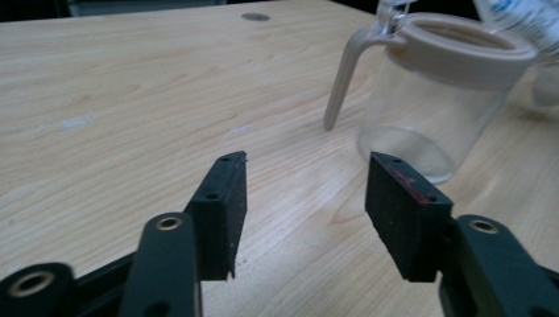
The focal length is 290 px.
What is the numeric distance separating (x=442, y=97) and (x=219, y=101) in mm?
180

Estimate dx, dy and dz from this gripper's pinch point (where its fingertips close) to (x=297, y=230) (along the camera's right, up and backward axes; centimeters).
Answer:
(0.0, -3.3, -5.0)

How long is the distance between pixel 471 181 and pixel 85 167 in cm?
27.0

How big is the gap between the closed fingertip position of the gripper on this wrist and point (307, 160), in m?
0.099

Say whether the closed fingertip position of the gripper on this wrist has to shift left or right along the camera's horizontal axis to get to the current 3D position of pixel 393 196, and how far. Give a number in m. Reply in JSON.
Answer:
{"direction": "right", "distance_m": 0.023}

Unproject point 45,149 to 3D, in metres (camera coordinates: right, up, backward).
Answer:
(-0.159, 0.006, -0.192)

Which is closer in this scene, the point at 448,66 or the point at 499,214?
the point at 448,66

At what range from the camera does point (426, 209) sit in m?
0.069

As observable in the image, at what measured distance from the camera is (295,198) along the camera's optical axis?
18.2 cm

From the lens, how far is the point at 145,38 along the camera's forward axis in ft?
1.195

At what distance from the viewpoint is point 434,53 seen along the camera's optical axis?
15.0 cm

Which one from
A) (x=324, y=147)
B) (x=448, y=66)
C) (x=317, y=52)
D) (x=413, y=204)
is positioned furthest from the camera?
(x=317, y=52)

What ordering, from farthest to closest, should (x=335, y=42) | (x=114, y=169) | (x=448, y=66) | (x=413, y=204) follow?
1. (x=335, y=42)
2. (x=114, y=169)
3. (x=448, y=66)
4. (x=413, y=204)

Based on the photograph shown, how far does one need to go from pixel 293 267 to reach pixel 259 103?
16.4cm

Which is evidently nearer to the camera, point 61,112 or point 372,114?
point 372,114

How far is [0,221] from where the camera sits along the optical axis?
0.489 feet

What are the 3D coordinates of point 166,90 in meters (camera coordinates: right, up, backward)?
(-0.107, 0.064, -0.269)

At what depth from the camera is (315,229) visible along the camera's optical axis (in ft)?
0.543

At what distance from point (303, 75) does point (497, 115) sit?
0.686ft

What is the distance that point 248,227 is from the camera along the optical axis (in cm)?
16.2

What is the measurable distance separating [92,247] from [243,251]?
75 millimetres

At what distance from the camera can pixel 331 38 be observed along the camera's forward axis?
0.439 m

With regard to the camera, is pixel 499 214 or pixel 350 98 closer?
pixel 499 214

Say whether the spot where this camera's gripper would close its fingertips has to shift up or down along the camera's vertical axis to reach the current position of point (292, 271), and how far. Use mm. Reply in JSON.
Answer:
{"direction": "down", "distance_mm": 49}

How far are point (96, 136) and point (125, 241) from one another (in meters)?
0.101

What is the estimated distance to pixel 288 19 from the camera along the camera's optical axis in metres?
0.501

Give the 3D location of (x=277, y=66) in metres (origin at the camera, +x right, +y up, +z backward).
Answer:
(-0.003, 0.108, -0.337)
